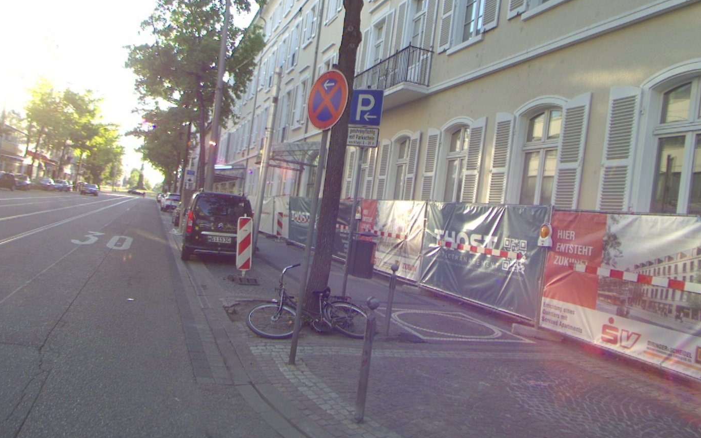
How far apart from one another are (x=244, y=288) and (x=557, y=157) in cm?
625

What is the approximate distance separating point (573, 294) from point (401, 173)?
25.7 feet

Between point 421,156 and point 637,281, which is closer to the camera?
point 637,281

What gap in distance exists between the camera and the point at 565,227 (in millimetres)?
7804

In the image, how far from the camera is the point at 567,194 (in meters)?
8.56

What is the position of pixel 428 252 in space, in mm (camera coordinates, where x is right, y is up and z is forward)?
(1665, -684, 11040)

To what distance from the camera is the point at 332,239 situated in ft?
23.4

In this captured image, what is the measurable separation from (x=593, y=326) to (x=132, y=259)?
973cm

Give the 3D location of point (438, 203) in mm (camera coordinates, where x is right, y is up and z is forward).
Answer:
(2131, 379, 12433)

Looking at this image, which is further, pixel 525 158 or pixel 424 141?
pixel 424 141

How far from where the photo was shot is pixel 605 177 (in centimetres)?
793

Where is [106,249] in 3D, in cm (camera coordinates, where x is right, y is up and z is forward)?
(-639, -76, 1274)

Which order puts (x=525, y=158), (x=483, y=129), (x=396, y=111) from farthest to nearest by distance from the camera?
(x=396, y=111), (x=483, y=129), (x=525, y=158)

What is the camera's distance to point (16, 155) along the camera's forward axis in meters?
59.7

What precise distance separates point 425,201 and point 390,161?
2.61 metres

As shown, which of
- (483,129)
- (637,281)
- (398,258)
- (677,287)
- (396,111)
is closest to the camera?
(677,287)

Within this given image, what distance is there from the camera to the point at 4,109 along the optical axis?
52.6m

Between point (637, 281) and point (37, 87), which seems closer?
point (637, 281)

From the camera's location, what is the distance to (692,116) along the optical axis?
23.1 ft

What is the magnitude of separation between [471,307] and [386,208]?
3.60 m

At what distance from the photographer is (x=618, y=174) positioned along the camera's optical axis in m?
7.73

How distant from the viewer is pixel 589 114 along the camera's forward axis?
837 cm

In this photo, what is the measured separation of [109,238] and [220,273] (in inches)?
238
